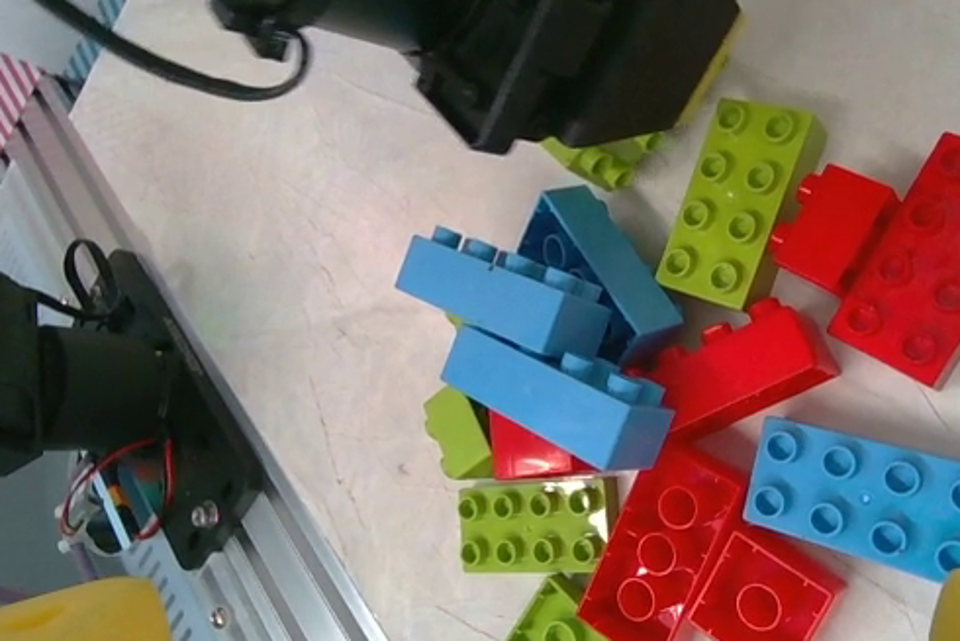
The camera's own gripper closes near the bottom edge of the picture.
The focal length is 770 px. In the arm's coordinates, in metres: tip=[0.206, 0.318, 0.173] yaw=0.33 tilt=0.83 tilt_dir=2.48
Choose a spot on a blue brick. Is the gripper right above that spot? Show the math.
Blue brick: at (904, 508)
Going straight down, the gripper lands at: (815, 540)
Gap right in the picture: about 0.024 m
Gap up in the picture: about 0.008 m
Picture right, in the arm's axes = (cos(yaw), sin(yaw)) = (cos(0.33), sin(0.33)) = (0.946, 0.324)
Picture up, in the arm's axes = (-sin(yaw), cos(yaw)) = (-0.324, 0.946)
Move = gap right * picture right + gap up * picture up = 0.024 * (0.946, 0.324) + 0.008 * (-0.324, 0.946) = (0.020, 0.015) m
Goal = tip + move = (0.206, 0.318) + (0.020, 0.015) = (0.226, 0.333) m
Distance to move = sqrt(0.020^2 + 0.015^2) = 0.025 m
Lined up (within 0.02 m)? 0.025 >= 0.02, so no
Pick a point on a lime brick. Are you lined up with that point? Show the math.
Lime brick: at (761, 149)
Going straight down, the gripper lands at: (815, 540)
Gap right in the picture: about -0.007 m
Gap up in the picture: about 0.116 m
Picture right, in the arm's axes = (cos(yaw), sin(yaw)) = (cos(0.33), sin(0.33)) = (0.946, 0.324)
Picture up, in the arm's axes = (-sin(yaw), cos(yaw)) = (-0.324, 0.946)
Move = gap right * picture right + gap up * picture up = -0.007 * (0.946, 0.324) + 0.116 * (-0.324, 0.946) = (-0.044, 0.107) m
Goal = tip + move = (0.206, 0.318) + (-0.044, 0.107) = (0.162, 0.425) m
Distance to move = sqrt((-0.044)^2 + 0.107^2) = 0.116 m
Lined up (within 0.02 m)? 0.116 >= 0.02, so no
